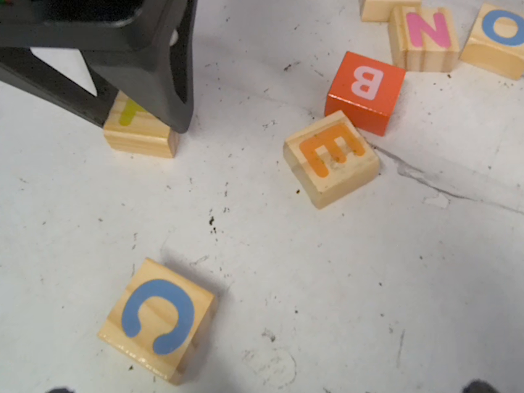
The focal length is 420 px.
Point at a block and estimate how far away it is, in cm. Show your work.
Location: (157, 322)
Edge pixels: (120, 298), (199, 343)
Span in the image = √((199 − 120)² + (343 − 298)²) = 91 px
Real span ≈ 3.1 cm
Depth = focal length × real span ÷ span in the image = 420 × 3.1 ÷ 91 = 14.3 cm
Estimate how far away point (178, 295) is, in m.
0.15
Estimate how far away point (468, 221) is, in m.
0.17
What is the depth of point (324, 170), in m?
0.17
